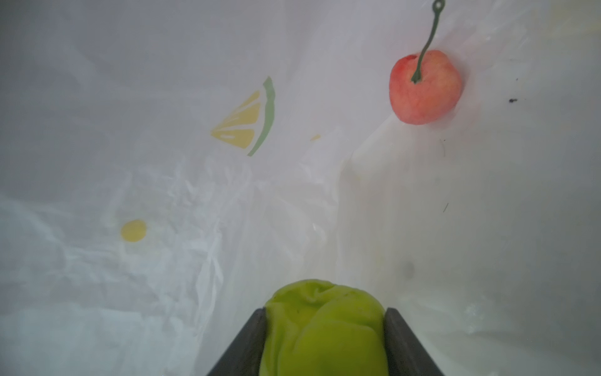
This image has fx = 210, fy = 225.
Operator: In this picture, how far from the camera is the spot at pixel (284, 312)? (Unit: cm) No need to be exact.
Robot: 9 centimetres.
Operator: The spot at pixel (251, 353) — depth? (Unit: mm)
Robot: 72 millimetres.
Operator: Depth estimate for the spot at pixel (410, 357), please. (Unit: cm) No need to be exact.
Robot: 6 centimetres.
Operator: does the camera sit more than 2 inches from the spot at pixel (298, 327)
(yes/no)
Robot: Yes.
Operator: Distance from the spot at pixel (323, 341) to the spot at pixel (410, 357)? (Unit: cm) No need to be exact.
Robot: 3 centimetres.
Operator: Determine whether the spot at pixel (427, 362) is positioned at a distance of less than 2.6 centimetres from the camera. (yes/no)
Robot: No.
